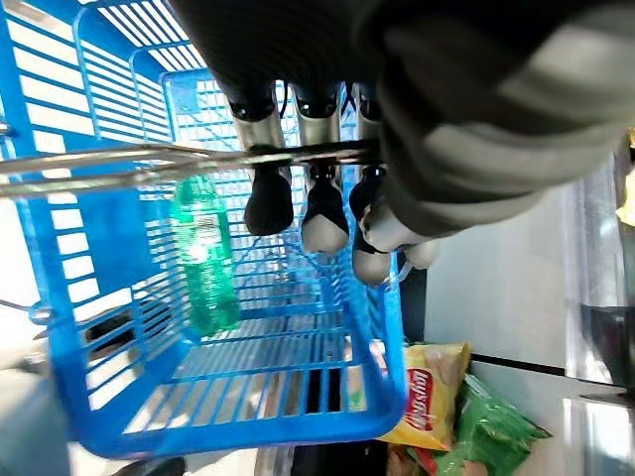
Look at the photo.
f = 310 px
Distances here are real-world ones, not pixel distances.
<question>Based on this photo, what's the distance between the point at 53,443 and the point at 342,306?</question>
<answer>roughly 295 mm</answer>
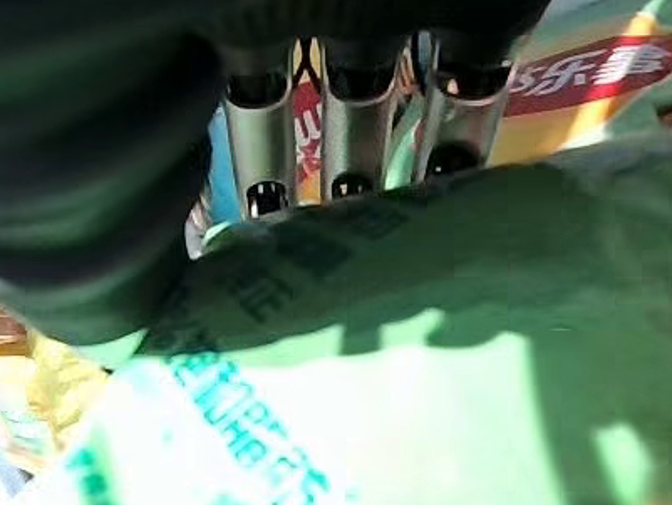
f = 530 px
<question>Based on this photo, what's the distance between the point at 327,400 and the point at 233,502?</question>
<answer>roughly 18 mm</answer>
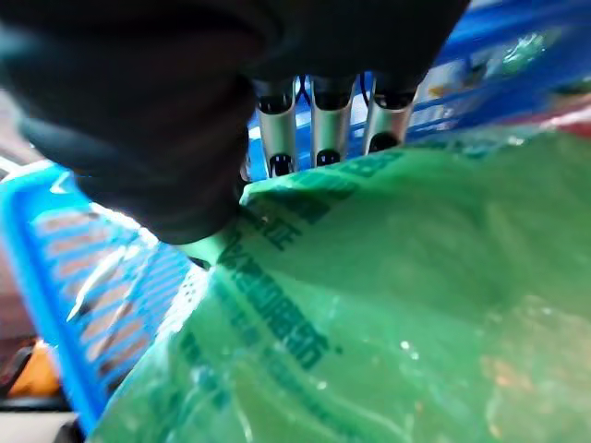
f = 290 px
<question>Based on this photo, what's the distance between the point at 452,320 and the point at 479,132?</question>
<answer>roughly 76 mm</answer>
